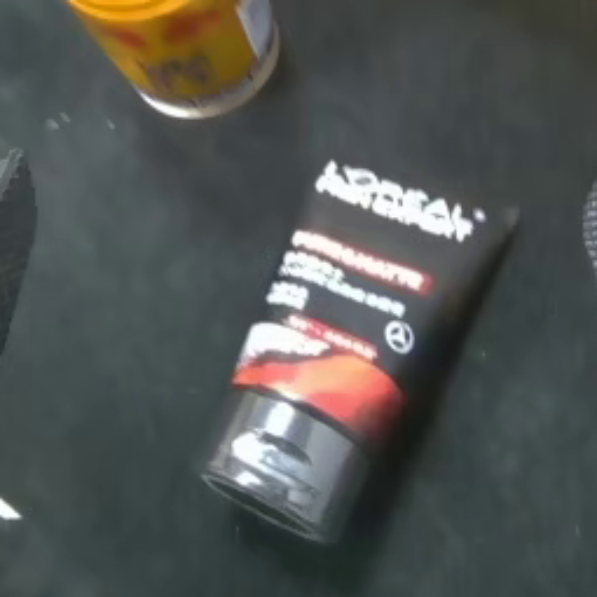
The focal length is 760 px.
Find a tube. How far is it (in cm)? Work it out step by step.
Location: (394, 249)
Edge pixels: (268, 311), (428, 383)
Apparent span = √((428 − 268)² + (383 − 311)²) = 175 px
True span ≈ 5.6 cm
Depth = focal length × true span ÷ apparent span = 760 × 5.6 ÷ 175 = 24.3 cm
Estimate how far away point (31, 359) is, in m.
0.289
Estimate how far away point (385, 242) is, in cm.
25.7
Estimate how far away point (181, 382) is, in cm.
27.4
